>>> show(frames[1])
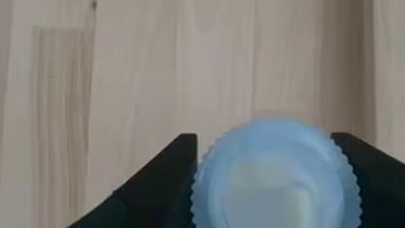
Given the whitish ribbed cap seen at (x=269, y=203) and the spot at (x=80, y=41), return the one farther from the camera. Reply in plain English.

The spot at (x=80, y=41), it's more distant.

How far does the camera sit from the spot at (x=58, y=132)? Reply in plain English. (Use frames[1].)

26.3 centimeters from the camera.

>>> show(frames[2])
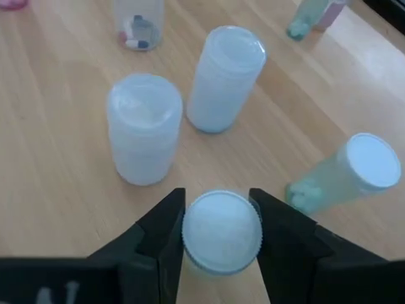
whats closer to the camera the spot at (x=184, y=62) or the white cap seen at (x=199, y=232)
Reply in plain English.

The white cap seen at (x=199, y=232) is in front.

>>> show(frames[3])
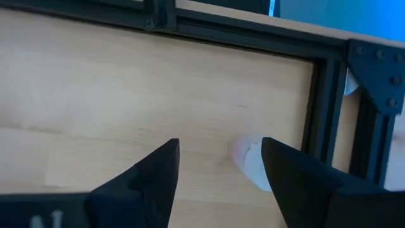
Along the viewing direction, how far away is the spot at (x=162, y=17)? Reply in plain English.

That's 16.1 centimeters.

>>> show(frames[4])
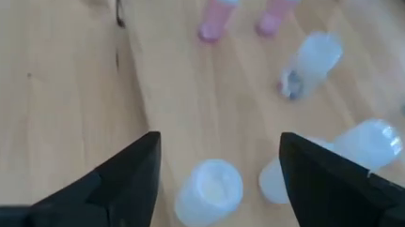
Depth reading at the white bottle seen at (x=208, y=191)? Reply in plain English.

Roughly 17.8 centimeters.

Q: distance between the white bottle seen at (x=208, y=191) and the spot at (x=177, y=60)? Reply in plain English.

15.0 centimeters or so.

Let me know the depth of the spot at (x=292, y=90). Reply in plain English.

Close to 29.2 centimeters.

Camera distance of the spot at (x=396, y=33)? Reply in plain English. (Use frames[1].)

I'd estimate 23.9 centimeters.

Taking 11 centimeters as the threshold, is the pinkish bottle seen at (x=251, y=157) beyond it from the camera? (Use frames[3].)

Yes

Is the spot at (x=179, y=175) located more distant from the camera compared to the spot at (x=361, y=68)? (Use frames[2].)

No

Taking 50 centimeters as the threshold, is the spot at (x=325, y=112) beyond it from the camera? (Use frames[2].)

No

